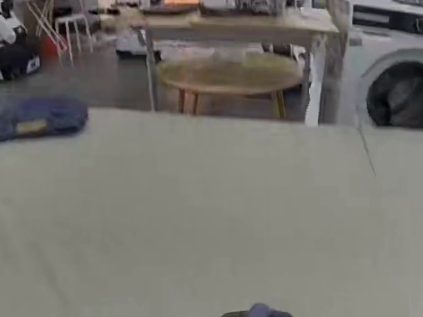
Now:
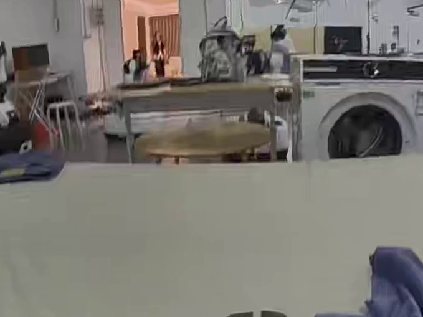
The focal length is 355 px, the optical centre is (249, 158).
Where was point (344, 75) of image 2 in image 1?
[395, 28]
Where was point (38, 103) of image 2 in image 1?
[46, 16]
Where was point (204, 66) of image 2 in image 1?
out of view
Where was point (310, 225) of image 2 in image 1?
[378, 224]
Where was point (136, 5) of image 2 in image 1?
out of view
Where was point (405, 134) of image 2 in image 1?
out of view
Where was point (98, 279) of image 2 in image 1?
[158, 294]
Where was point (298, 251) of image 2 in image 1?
[371, 261]
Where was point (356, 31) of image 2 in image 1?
out of view
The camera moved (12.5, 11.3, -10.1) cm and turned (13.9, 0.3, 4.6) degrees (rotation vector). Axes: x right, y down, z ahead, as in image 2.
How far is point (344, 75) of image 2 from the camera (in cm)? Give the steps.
Same point in image 1: (395, 28)
Lens distortion: too large to triangulate
Depth ≈ 143.3 cm
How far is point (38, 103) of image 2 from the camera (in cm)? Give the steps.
Same point in image 1: (46, 16)
Lens distortion: too large to triangulate
Depth ≈ 409.0 cm
